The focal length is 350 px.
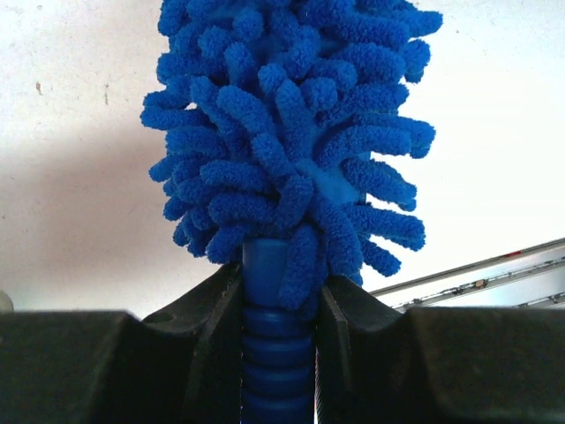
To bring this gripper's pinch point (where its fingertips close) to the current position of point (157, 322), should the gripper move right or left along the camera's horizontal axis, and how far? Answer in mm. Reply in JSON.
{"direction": "left", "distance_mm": 24}

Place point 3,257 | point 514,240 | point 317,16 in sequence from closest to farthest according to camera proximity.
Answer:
point 317,16
point 3,257
point 514,240

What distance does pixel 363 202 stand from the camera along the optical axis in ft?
0.384

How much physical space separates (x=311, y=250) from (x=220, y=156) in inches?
1.63

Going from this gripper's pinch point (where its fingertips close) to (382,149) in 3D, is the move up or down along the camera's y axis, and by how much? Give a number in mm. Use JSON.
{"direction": "up", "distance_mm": 36}

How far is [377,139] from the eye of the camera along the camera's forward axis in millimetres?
100

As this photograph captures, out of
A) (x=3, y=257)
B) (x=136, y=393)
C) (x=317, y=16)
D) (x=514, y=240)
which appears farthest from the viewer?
(x=514, y=240)

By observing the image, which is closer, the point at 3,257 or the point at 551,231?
the point at 3,257

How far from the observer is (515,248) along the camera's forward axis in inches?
12.08

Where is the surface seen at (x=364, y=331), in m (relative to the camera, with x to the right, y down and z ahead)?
(0.013, 0.019, 0.054)

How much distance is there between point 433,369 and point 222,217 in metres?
0.081

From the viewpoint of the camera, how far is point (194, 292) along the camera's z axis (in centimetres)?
9.4

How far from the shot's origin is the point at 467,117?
0.312 metres

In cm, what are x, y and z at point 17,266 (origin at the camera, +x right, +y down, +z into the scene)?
(-21.7, 4.5, 28.0)

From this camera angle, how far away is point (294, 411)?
0.338 feet

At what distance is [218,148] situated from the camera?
0.110 metres

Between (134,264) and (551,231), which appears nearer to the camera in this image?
(134,264)

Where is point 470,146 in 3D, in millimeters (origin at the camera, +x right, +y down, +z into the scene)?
(169, -59, 310)

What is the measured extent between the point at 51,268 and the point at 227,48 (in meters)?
0.267

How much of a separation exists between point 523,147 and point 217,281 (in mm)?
328

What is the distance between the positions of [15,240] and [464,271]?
1.252 feet

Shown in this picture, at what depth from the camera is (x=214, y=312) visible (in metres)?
0.079

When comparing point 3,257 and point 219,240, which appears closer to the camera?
point 219,240

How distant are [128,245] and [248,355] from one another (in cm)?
21.6

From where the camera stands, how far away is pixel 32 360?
3.1cm

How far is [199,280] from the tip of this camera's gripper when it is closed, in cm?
15.9

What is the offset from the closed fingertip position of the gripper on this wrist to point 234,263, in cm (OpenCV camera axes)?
(-1.5, 0.0, -2.9)
